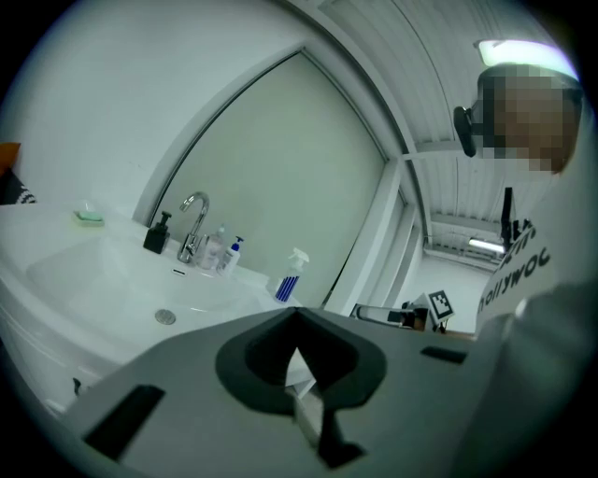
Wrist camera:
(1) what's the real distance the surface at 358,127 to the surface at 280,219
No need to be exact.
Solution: Best guess: 129 centimetres.
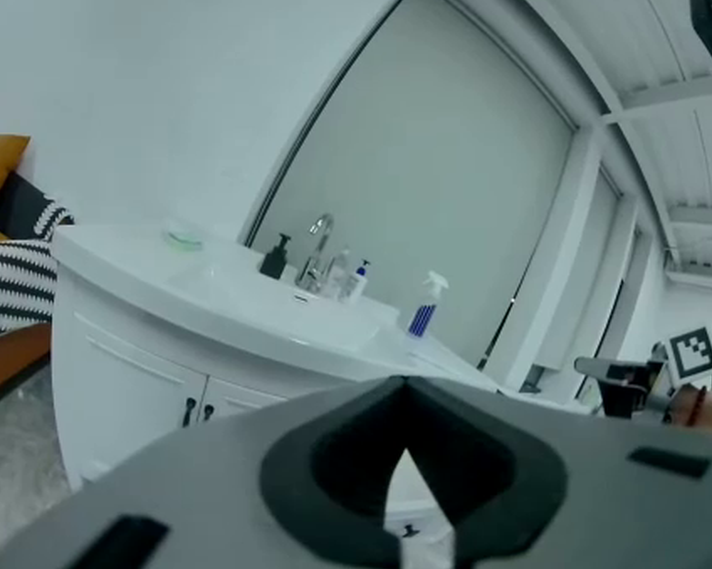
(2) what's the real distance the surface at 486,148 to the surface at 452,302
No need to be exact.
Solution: Best guess: 91 centimetres.
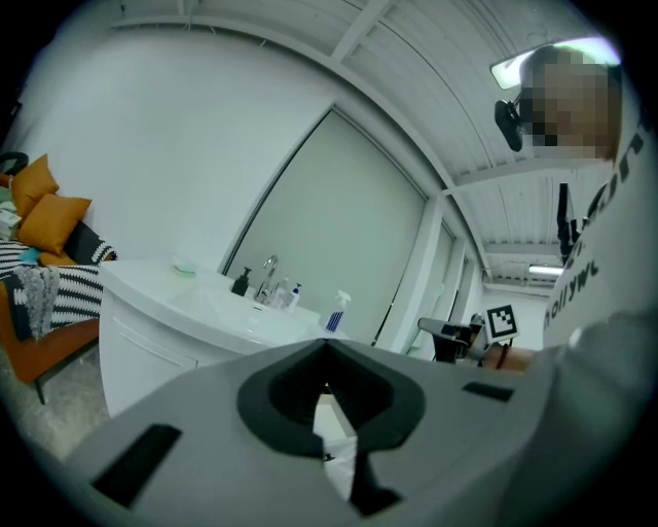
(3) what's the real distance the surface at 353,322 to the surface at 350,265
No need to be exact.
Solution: Best guess: 54 centimetres.
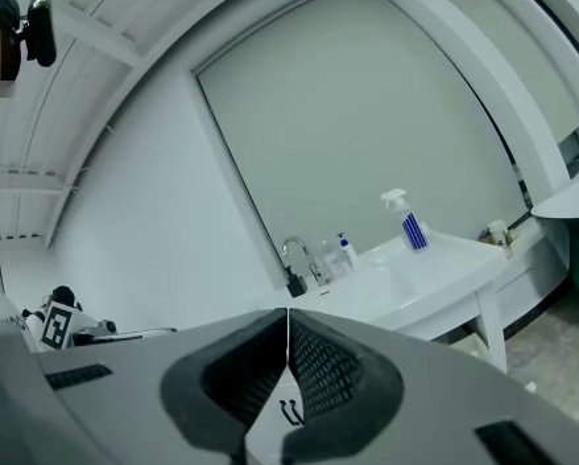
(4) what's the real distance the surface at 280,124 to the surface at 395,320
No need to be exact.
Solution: Best guess: 114 centimetres.
